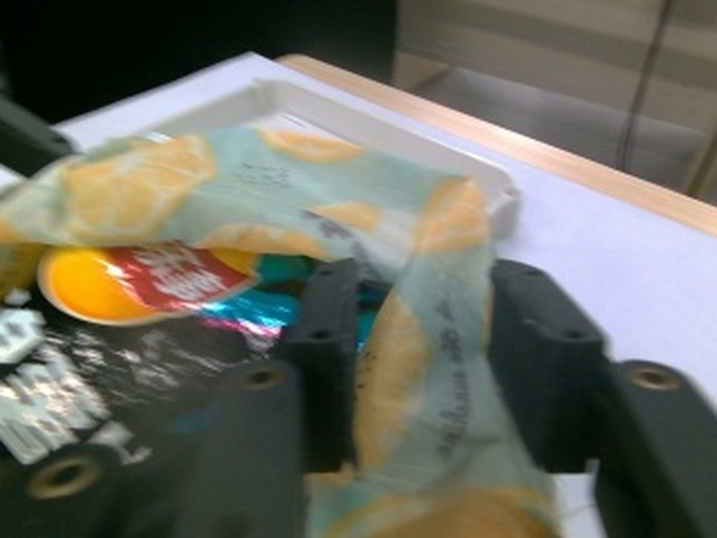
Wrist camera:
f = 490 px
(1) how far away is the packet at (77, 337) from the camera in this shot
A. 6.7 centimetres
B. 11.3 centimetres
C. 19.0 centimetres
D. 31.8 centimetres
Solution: B. 11.3 centimetres
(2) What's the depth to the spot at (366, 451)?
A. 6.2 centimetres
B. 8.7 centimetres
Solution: B. 8.7 centimetres
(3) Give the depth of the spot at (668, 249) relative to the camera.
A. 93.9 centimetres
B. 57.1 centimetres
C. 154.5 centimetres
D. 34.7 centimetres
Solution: D. 34.7 centimetres
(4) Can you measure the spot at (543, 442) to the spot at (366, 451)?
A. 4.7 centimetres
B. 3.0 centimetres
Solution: B. 3.0 centimetres
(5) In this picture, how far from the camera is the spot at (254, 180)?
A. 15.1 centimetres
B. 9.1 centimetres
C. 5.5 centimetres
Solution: A. 15.1 centimetres
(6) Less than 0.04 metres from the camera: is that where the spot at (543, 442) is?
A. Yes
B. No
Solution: B. No
